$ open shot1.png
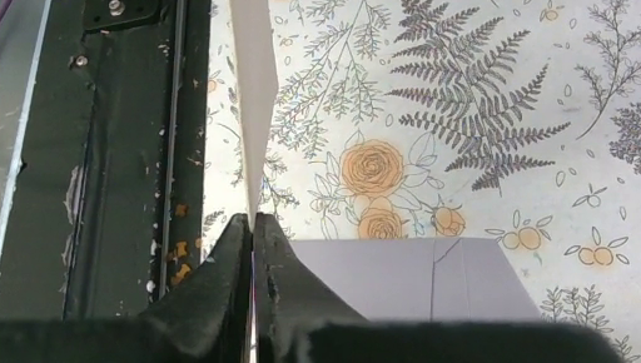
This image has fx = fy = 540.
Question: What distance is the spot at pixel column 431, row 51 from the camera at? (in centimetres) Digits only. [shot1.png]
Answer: 37.8

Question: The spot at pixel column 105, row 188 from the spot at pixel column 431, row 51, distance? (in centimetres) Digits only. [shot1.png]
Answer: 24.8

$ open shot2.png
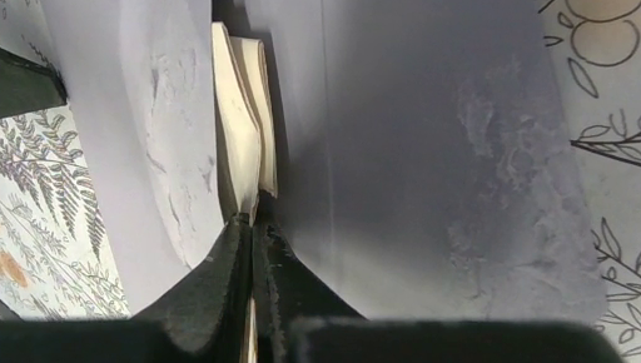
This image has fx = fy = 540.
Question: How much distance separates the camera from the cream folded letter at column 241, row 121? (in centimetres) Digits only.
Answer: 13.0

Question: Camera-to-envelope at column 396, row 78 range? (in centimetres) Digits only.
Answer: 10.6

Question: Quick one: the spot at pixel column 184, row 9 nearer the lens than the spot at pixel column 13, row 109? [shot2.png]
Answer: Yep.

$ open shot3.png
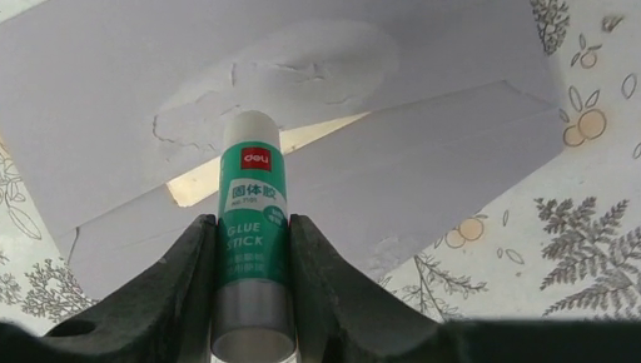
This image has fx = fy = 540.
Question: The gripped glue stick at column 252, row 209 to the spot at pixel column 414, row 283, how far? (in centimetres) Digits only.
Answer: 12.5

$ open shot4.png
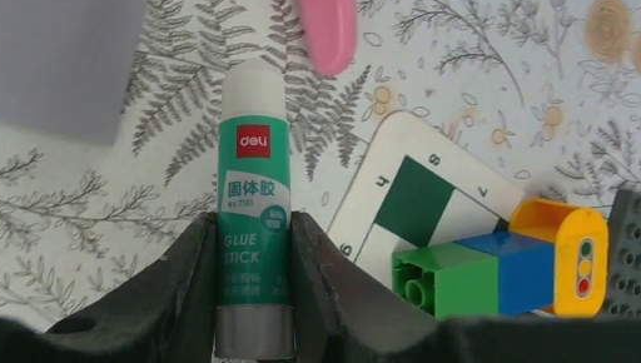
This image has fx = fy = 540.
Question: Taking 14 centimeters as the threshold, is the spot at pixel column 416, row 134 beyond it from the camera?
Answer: Yep.

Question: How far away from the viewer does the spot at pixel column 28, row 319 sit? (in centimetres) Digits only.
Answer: 20.0

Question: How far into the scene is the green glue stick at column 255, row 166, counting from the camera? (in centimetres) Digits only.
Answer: 13.5

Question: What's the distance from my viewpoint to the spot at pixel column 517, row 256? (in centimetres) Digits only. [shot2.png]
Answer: 11.2

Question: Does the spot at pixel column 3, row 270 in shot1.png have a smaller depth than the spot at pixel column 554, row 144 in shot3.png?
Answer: Nope.

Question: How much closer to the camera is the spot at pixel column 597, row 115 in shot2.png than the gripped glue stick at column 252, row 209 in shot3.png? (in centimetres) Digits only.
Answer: 4.7

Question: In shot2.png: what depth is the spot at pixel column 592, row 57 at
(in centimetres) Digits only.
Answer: 8.6

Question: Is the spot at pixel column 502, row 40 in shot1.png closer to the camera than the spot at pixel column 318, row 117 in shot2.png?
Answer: Nope.

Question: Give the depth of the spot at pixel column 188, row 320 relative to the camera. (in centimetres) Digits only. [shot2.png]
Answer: 7.6

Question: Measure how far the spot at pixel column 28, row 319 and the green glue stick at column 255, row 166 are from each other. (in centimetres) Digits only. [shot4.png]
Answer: 13.1

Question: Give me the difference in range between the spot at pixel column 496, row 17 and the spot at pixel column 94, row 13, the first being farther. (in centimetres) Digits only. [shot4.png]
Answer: 9.6

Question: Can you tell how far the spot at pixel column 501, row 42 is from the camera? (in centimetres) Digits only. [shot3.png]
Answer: 20.6

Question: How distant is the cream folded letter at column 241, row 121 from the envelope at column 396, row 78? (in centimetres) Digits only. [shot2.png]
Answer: 4.2

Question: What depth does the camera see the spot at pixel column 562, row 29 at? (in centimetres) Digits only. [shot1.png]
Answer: 36.8

